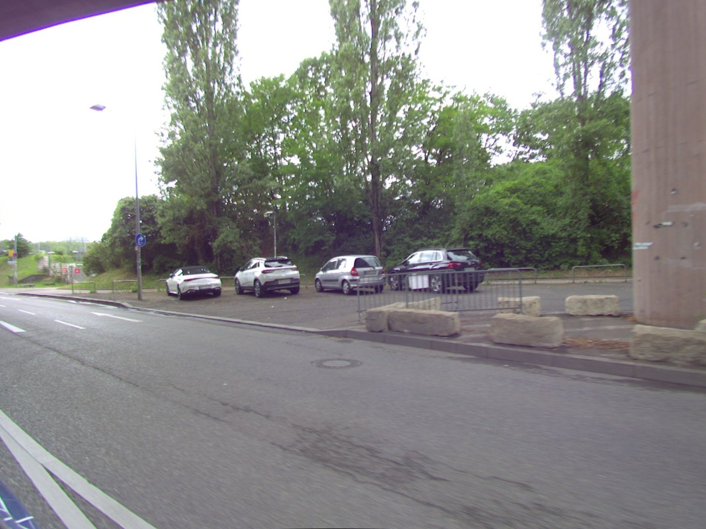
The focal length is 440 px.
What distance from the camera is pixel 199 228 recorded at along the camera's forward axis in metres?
30.2

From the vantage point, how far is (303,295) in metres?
18.9

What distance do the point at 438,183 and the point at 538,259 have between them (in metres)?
11.0

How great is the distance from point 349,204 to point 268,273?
9493 millimetres

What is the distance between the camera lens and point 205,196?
98.0ft

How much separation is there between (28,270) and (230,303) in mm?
44623

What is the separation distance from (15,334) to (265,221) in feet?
85.6

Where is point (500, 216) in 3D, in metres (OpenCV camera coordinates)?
(8.01, -2.56, 24.29)

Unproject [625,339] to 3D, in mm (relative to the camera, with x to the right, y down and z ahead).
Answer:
(4628, 1232, 7660)

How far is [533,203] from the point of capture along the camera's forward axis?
996 inches

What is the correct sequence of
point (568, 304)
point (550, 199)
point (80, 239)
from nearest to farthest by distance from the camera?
point (568, 304), point (550, 199), point (80, 239)

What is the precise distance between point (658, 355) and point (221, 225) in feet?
86.9

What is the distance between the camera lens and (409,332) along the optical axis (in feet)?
29.3

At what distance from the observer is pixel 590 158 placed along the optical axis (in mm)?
24049

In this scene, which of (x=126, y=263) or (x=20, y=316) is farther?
(x=126, y=263)

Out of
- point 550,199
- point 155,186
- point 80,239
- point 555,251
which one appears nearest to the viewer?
point 555,251

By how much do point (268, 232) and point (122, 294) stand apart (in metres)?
12.6

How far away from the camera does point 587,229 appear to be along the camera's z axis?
23.9m

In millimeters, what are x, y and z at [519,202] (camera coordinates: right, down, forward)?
(9022, -3304, 24315)

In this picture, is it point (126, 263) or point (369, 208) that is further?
point (126, 263)

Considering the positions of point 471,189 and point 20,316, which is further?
point 471,189

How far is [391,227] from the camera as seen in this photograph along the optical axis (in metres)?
31.6

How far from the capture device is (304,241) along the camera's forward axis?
90.3ft
